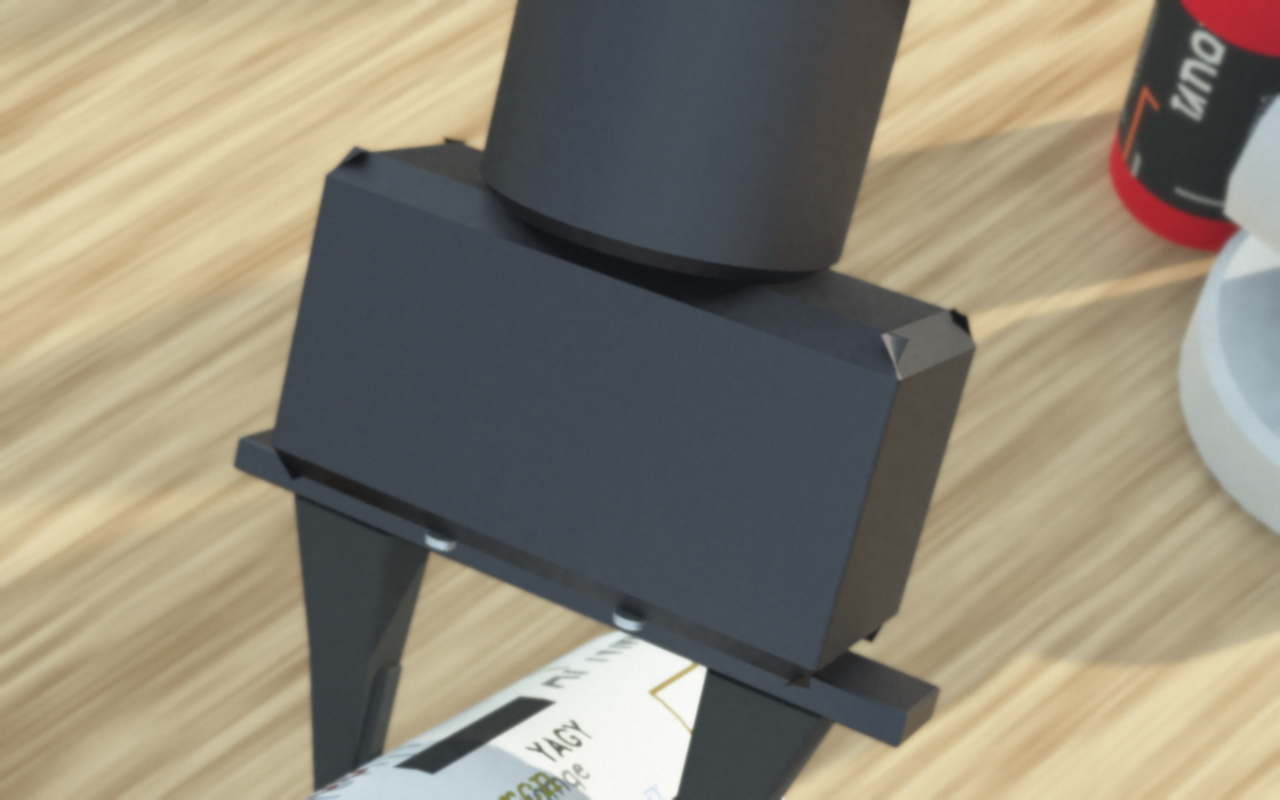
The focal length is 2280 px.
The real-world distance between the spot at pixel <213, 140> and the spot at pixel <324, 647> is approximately 0.348 m.
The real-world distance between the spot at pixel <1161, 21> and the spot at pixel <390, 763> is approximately 0.365 m.
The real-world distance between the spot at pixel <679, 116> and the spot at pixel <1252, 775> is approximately 0.344 m.
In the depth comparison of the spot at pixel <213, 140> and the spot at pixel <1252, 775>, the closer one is the spot at pixel <1252, 775>.
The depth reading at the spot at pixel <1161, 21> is 0.629 m.
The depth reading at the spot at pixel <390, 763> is 0.357 m.
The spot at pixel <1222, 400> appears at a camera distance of 0.614 m.
